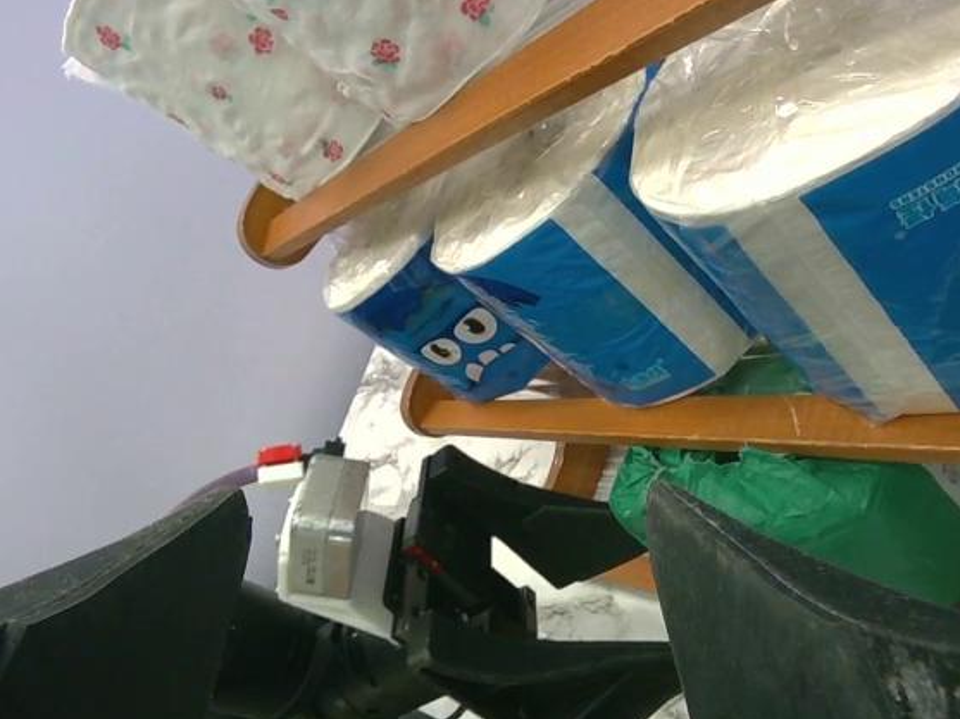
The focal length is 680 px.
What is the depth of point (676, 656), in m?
0.126
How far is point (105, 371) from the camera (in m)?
0.809
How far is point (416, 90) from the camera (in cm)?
22.1
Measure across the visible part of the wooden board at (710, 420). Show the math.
Real size ≈ 2.1 cm
Opposite edges: (709, 449), (712, 397)
Size in the image = √((712 − 709)² + (449 − 397)²) = 52 px
